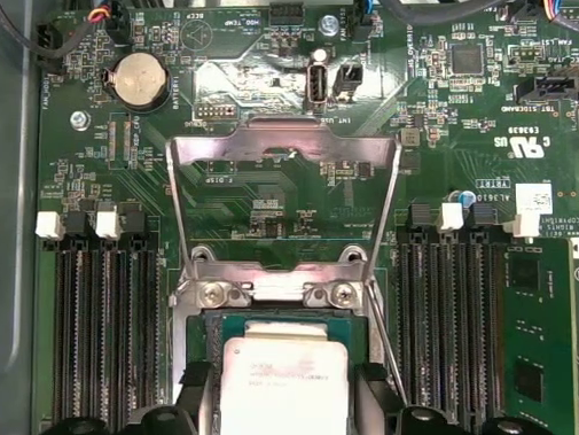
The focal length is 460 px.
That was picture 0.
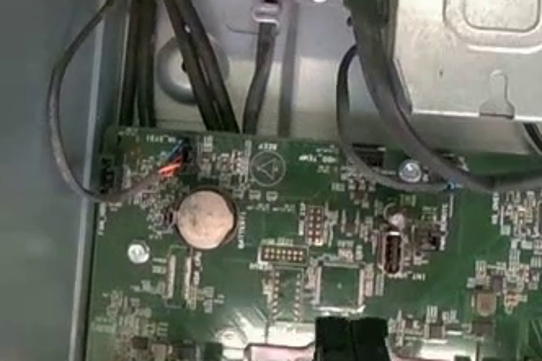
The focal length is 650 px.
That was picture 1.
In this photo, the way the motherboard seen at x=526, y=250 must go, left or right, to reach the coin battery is left.
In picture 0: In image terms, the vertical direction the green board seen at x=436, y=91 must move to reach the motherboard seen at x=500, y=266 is down.
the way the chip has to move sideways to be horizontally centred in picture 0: left.
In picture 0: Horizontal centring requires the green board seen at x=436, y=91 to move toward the left.
